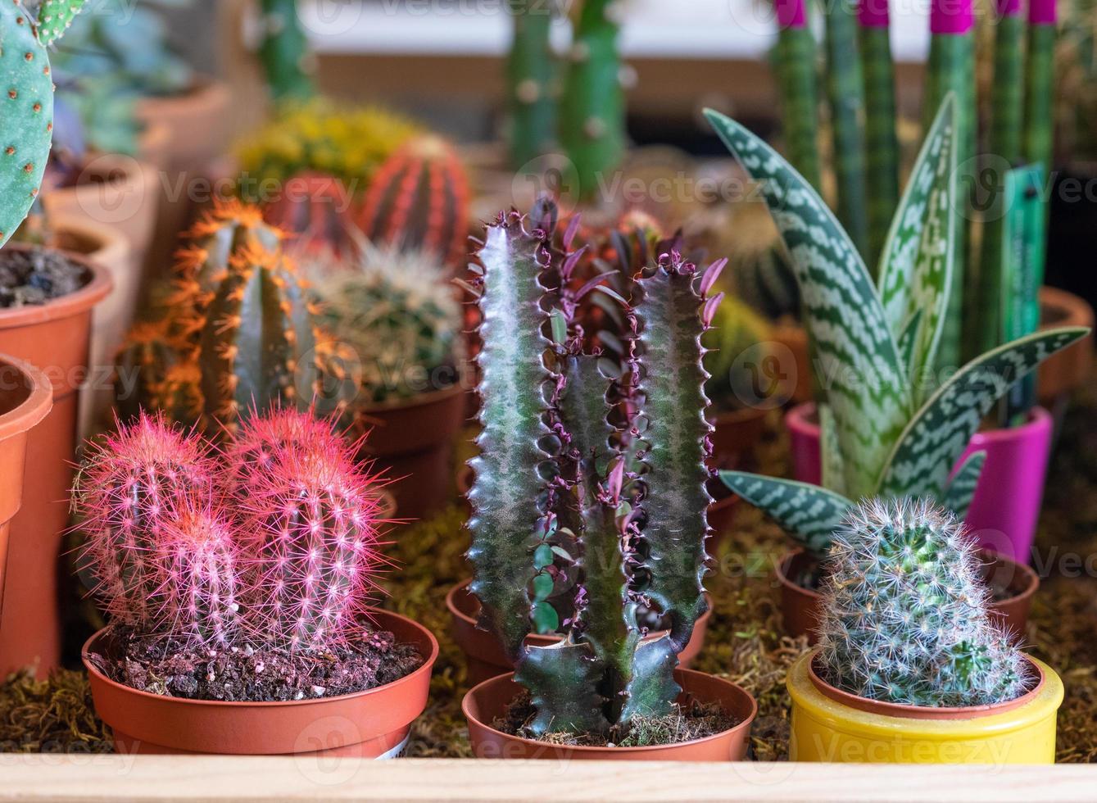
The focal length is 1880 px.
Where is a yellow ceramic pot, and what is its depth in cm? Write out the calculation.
Location: (915, 732)
Edge pixels: (792, 722), (1053, 731)
Size in the image = √((1053 − 792)² + (731 − 722)²) = 261 px
Actual size ≈ 6.8 cm
Depth = focal length × actual size ÷ size in the image = 1880 × 6.8 ÷ 261 = 49.0 cm
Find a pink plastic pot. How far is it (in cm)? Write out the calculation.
Location: (997, 479)
Edge pixels: (789, 437), (1041, 492)
Size in the image = √((1041 − 789)² + (492 − 437)²) = 258 px
Actual size ≈ 8.9 cm
Depth = focal length × actual size ÷ size in the image = 1880 × 8.9 ÷ 258 = 64.9 cm
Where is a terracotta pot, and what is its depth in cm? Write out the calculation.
Location: (267, 719)
Edge pixels: (106, 719), (424, 703)
Size in the image = √((424 − 106)² + (719 − 703)²) = 318 px
Actual size ≈ 8.3 cm
Depth = focal length × actual size ÷ size in the image = 1880 × 8.3 ÷ 318 = 49.1 cm
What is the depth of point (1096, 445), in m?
0.80
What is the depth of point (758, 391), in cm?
78.4
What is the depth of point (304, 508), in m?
0.50
